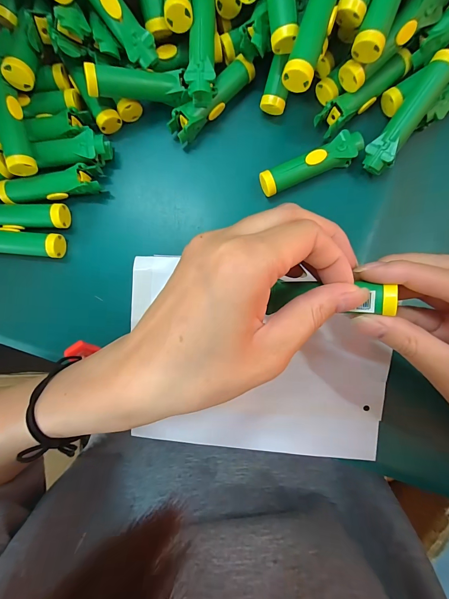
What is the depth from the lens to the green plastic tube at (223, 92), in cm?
23.1
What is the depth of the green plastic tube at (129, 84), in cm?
21.7
